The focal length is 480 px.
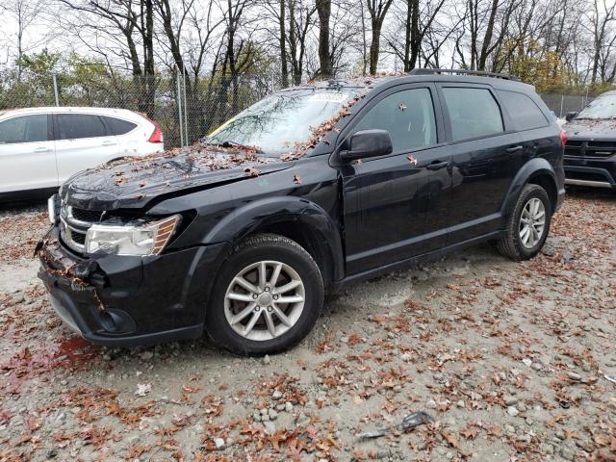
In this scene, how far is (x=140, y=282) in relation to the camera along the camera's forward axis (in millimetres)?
2592

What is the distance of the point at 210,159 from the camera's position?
3297mm

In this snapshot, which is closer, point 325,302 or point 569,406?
point 569,406

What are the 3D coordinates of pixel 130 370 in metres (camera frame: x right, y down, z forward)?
(-1.12, 0.87, 2.99)

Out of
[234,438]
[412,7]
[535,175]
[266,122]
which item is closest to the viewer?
[234,438]

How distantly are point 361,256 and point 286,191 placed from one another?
81 cm

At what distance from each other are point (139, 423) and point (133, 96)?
31.4 feet

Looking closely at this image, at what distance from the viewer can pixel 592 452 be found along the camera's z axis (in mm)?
2314

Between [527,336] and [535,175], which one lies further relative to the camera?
[535,175]

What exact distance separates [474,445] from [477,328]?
130 cm

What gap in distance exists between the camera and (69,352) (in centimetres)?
319

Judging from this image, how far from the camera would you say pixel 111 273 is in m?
2.57

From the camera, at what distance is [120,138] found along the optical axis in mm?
7793

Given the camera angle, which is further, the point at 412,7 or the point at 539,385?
the point at 412,7

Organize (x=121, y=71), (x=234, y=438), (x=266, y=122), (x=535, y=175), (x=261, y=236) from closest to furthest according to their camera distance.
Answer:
1. (x=234, y=438)
2. (x=261, y=236)
3. (x=266, y=122)
4. (x=535, y=175)
5. (x=121, y=71)

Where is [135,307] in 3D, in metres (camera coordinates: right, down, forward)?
(-0.96, 0.42, 2.63)

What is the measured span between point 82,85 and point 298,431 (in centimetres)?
1037

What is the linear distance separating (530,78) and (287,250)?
1312 inches

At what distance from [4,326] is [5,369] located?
2.32ft

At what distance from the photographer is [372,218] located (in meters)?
3.45

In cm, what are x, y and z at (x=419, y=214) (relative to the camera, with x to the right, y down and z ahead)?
(87, -13, 373)

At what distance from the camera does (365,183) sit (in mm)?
3363

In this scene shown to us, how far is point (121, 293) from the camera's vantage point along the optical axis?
2.59m
